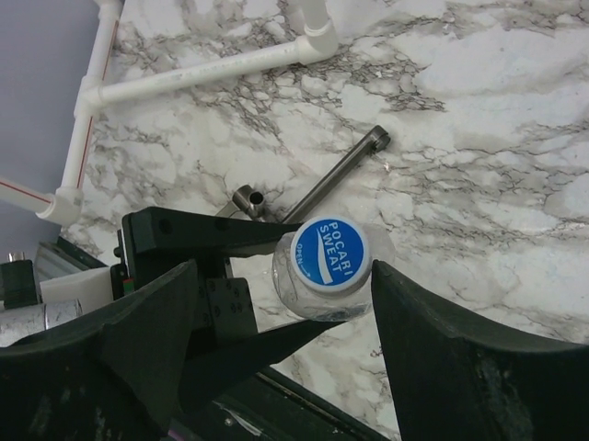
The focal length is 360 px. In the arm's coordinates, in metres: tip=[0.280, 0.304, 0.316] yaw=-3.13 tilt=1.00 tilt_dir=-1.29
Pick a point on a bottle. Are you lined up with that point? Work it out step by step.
Bottle: pixel (322, 261)
Spot straight below the gripper: (392, 255)
Error right in the picture ≈ 0.022 m, after correcting for the viewing angle (in raw pixels, the point is left of the landing spot)
Error up in the picture ≈ 0.004 m
Picture right, in the arm's axes = (cos(yaw), sin(yaw)) = (cos(-3.13), sin(-3.13)) = (-1.000, -0.012)
Picture up, in the arm's axes = (-sin(yaw), cos(yaw)) = (0.012, -1.000)
Move = error right × picture right + error up × picture up = 0.022 × (-1.000, -0.012) + 0.004 × (0.012, -1.000) = (-0.022, -0.004) m
Goal = tip + move = (0.280, 0.304) + (-0.022, -0.004) = (0.258, 0.300) m
Distance to move = √((-0.022)² + (-0.004)²) = 0.022 m
Lined up (within 0.02 m)? 0.022 ≥ 0.02, so no
